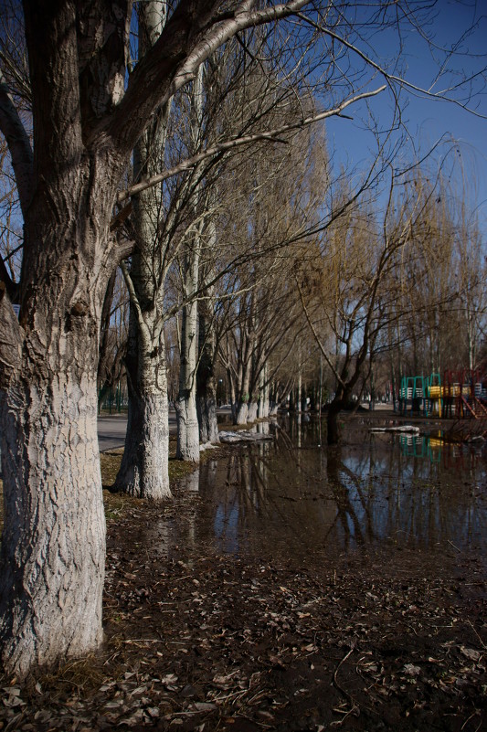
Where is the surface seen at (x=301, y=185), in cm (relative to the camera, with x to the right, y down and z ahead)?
(156, -489, 1402)

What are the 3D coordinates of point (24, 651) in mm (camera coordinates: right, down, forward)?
(-1133, 1473, 2664)

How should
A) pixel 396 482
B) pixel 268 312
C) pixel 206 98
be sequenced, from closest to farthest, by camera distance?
1. pixel 206 98
2. pixel 396 482
3. pixel 268 312

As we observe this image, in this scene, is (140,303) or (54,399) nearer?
(54,399)

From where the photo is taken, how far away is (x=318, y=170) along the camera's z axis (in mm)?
14609

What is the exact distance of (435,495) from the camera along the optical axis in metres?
8.53

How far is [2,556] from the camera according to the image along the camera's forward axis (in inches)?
110

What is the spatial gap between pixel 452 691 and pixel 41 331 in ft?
9.31

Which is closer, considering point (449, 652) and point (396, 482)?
point (449, 652)

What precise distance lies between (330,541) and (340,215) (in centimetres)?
416

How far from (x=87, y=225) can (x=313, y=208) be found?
10.4 meters

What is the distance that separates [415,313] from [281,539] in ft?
34.9

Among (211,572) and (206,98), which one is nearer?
(211,572)

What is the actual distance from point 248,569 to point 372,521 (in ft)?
8.83

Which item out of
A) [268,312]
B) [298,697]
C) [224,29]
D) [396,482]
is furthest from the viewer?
[268,312]

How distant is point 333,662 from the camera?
2.95 meters

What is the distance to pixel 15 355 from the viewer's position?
8.79 ft

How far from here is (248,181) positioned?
9008 mm

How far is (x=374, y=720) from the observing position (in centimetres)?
243

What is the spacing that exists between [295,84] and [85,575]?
5036 mm

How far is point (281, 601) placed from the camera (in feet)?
12.6

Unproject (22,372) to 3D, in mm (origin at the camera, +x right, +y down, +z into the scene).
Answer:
(-1169, 34, 2727)

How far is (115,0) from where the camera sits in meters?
3.06
